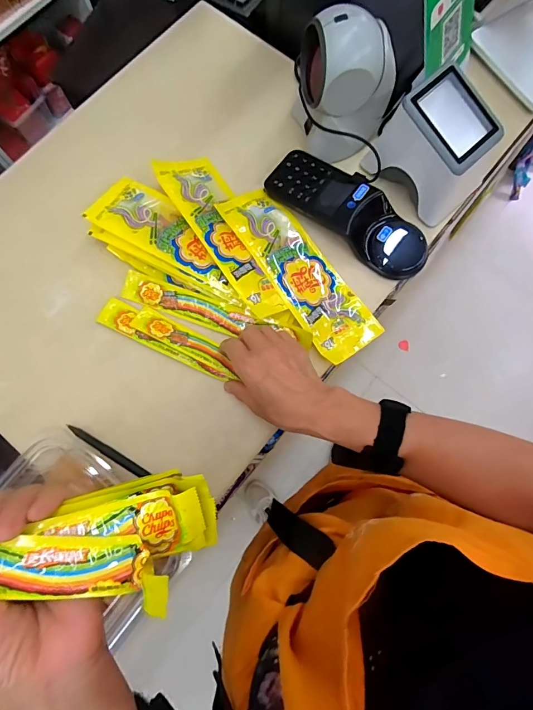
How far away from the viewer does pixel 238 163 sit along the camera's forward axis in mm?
538

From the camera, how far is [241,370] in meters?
0.375

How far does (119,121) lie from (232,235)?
0.896 ft

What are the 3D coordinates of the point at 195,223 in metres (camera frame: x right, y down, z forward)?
(-0.084, -0.155, 0.451)

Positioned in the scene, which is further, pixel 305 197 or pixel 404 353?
pixel 404 353

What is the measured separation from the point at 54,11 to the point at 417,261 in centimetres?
147.9

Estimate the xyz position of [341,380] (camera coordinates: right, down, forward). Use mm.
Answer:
(250, 86, 1278)

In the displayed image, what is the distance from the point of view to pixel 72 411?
0.445 metres

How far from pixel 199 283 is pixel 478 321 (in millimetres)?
1278

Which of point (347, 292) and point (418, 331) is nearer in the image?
point (347, 292)

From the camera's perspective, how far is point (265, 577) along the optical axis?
382 mm

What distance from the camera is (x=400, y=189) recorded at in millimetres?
490

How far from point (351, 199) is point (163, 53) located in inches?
14.70

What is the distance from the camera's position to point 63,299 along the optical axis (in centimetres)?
47.1

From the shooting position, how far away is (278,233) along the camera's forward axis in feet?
1.543

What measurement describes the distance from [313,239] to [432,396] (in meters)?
1.024

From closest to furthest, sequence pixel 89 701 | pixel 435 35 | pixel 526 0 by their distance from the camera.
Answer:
pixel 89 701 < pixel 435 35 < pixel 526 0

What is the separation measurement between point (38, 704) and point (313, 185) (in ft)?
1.683

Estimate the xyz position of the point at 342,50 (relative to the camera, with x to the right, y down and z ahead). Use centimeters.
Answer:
(7.7, -31.2, 39.2)

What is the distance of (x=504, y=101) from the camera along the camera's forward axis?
0.547m

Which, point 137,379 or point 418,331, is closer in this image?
point 137,379

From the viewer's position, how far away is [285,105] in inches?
21.12

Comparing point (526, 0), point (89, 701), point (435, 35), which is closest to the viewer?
point (89, 701)
